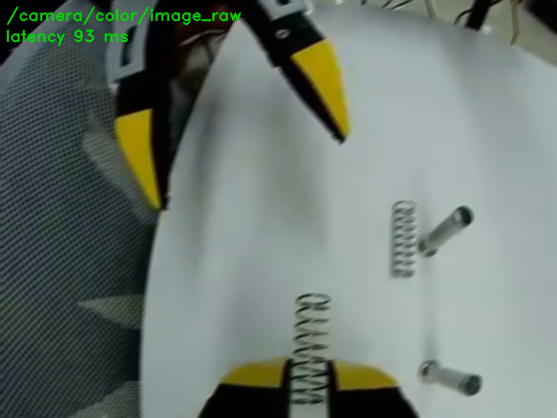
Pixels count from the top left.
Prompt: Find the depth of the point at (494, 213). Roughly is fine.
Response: About 18 cm.

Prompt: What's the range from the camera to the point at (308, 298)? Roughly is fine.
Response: About 17 cm.

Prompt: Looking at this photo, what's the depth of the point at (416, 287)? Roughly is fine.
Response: About 17 cm.

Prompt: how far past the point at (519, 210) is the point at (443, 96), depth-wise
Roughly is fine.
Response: About 6 cm.

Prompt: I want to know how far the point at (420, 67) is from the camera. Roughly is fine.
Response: About 26 cm.

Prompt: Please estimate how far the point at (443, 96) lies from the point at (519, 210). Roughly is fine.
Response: About 14 cm.

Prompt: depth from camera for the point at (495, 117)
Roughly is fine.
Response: About 22 cm.

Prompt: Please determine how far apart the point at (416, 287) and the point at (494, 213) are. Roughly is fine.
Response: About 10 cm.

